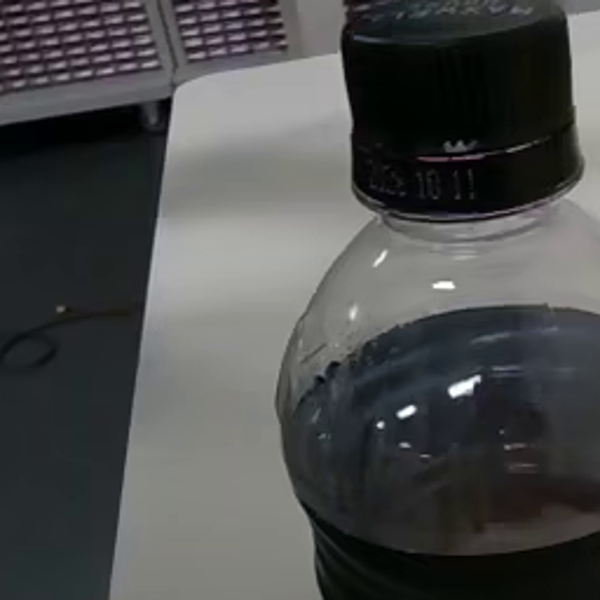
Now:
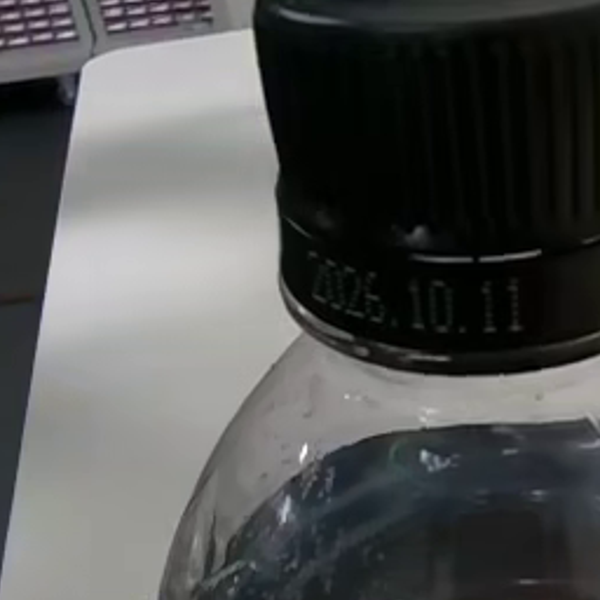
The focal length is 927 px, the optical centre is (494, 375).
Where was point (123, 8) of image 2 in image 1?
[202, 38]
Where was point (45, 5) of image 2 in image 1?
[131, 37]
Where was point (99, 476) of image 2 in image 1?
[204, 417]
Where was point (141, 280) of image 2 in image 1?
[235, 266]
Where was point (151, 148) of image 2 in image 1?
[240, 159]
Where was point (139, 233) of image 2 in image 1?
[232, 228]
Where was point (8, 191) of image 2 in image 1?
[95, 211]
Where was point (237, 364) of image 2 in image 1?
hidden
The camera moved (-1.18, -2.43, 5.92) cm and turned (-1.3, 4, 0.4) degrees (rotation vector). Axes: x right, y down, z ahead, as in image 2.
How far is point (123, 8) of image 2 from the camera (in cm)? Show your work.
In image 1: (202, 38)
Lens distortion: small
Corrected for the turn = (202, 38) rotated by (1.3, -4, -0.4) degrees = (124, 7)
Parallax in x = 124 − 123 = 1 px, too small to triangulate
Depth ≈ 292.3 cm
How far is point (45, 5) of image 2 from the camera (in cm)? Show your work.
In image 1: (131, 37)
Lens distortion: too large to triangulate
Depth ≈ 286.3 cm
